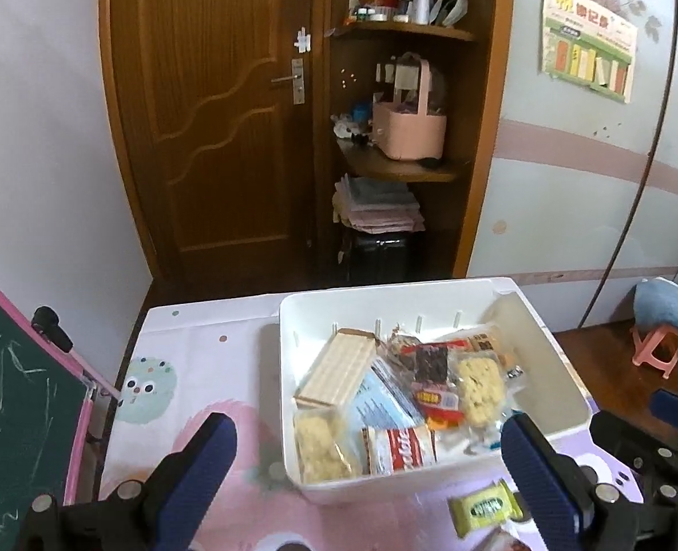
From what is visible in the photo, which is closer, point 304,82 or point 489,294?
point 489,294

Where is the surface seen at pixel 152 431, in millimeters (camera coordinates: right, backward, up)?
(-239, -365, -185)

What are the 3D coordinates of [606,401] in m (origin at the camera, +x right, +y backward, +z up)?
(1.106, -1.072, -0.488)

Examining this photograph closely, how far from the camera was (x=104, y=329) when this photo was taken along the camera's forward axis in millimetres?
1101

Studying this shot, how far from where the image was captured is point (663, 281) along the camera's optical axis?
1123 mm

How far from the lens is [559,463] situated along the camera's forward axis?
6.9 centimetres

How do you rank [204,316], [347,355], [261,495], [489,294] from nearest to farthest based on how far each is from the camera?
[261,495] < [347,355] < [489,294] < [204,316]

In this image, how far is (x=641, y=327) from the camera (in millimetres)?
1176

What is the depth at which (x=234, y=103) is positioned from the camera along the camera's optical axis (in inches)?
49.06

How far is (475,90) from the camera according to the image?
2.511 ft

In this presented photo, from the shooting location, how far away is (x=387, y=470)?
0.979ft

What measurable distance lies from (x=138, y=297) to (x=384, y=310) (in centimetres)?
138.5

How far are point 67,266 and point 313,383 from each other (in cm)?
100.4

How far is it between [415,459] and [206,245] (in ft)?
4.916

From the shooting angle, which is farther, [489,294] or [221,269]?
[221,269]

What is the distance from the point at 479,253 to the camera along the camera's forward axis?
104.7 cm

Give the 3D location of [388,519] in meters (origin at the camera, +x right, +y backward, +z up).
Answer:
(0.046, -0.285, -0.240)

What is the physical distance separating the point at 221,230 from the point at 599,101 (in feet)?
5.159

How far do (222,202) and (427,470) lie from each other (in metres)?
1.453

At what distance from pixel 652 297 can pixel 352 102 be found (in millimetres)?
1555

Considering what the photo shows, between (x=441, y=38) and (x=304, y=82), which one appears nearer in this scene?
(x=441, y=38)

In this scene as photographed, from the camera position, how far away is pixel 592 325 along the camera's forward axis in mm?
1414

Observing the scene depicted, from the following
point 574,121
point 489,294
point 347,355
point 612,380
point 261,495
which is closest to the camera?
point 261,495
